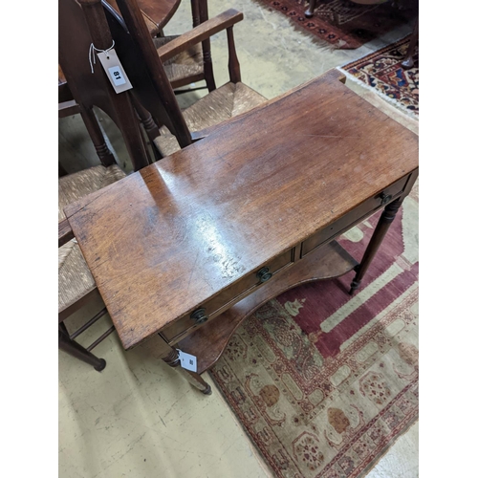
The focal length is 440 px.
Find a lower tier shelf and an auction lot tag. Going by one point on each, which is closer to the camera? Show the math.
Lower tier shelf: at (247, 306), depth ≈ 147.3 cm
Auction lot tag: at (115, 71), depth ≈ 102.5 cm
Comparison: 102.5 < 147.3
Answer: auction lot tag
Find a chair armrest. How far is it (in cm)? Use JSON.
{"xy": [200, 33], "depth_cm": 146.4}
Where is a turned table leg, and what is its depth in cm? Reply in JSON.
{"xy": [376, 242], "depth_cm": 137.8}
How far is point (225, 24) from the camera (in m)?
1.491
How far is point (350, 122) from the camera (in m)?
1.154
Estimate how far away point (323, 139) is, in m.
1.132
